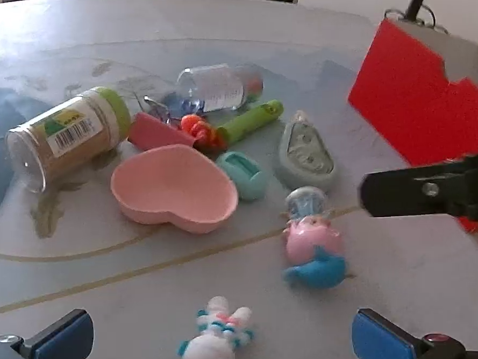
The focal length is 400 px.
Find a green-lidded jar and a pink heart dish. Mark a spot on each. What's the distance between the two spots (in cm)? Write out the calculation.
Green-lidded jar: at (71, 138), depth ~ 22.9 cm
Pink heart dish: at (173, 194), depth ~ 25.1 cm
Gap in the image plane ~ 6.9 cm
Depth gap = 25.1 - 22.9 = 2.2 cm
Total distance = sqrt(gap in the image plane**2 + depth gap**2) = sqrt(6.9**2 + 2.2**2) = 7.2 cm
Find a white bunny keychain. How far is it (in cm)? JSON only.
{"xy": [214, 345], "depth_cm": 17.3}
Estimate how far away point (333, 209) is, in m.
0.293
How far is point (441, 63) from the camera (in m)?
0.306
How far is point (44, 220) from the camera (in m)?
0.228
